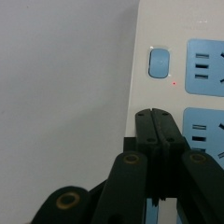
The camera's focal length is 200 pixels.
[request] The blue switch at (160, 62): how wide?
[reply] 0.011 metres.
[request] How far away does the blue switch at (160, 62) sit from the point where this was shot?
[reply] 0.123 metres.
[request] Give the depth of the tiny red light at (174, 83) relative to the camera.
[reply] 0.120 metres.
